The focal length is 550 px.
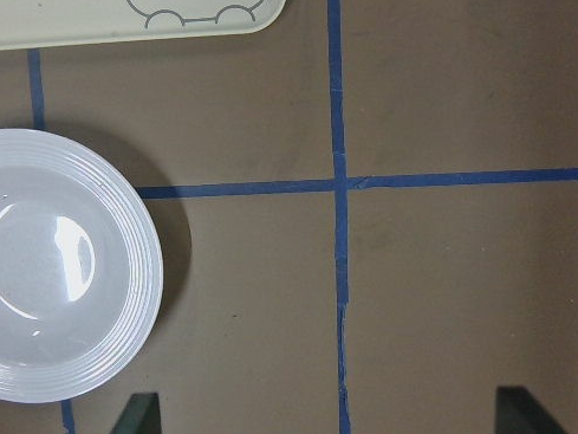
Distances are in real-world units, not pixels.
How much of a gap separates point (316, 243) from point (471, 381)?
0.18 metres

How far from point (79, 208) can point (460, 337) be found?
33.7 centimetres

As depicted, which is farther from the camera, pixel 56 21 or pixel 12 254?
pixel 12 254

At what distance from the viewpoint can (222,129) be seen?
44.7 centimetres

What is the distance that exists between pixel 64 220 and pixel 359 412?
0.30 metres

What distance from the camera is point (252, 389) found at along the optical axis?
0.49m

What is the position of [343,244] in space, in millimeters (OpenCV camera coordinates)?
(46, 23, 463)

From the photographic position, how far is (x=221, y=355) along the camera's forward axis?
1.576 ft

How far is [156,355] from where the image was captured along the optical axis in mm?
481

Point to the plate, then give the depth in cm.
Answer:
(140,263), 43.8 cm

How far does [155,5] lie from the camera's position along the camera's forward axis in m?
0.43

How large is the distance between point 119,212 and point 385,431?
11.70 inches

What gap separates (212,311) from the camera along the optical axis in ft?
1.55

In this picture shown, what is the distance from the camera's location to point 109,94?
0.44 metres

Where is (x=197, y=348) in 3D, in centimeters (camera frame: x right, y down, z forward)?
(-7.9, 11.4, 48.0)

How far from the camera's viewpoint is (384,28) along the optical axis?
43.3cm

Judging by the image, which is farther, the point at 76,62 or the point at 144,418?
the point at 76,62
